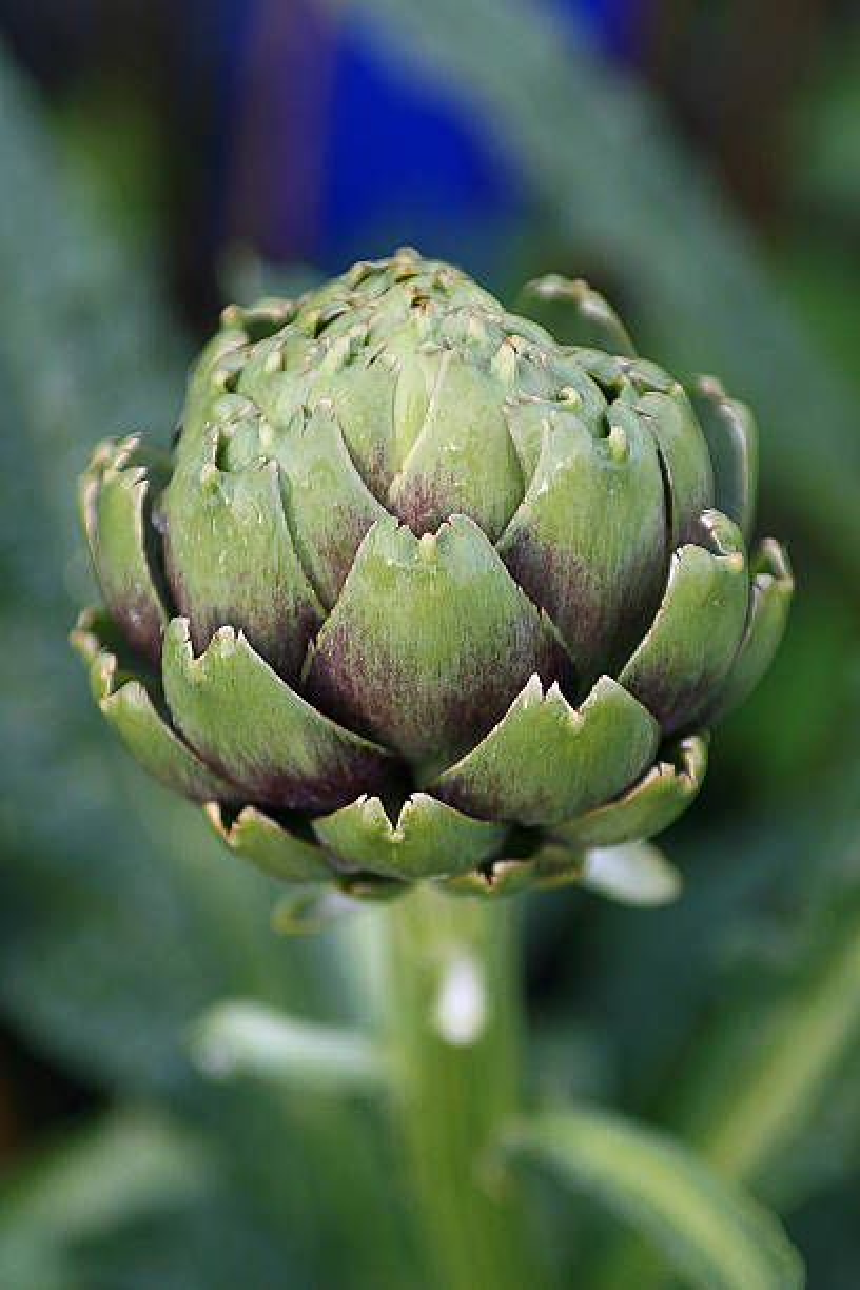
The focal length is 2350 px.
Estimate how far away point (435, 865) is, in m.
0.324
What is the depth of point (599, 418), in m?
0.317
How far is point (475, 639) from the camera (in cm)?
30.9
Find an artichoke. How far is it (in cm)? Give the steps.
Position in the image: (426, 587)
Endpoints: (85, 612), (787, 568)
Span in pixels = sqrt((787 - 85)^2 + (612 - 568)^2) = 703 px
Real span: about 9.5 cm
Depth = focal length * real span / span in pixels = 2350 * 9.5 / 703 = 31.8 cm
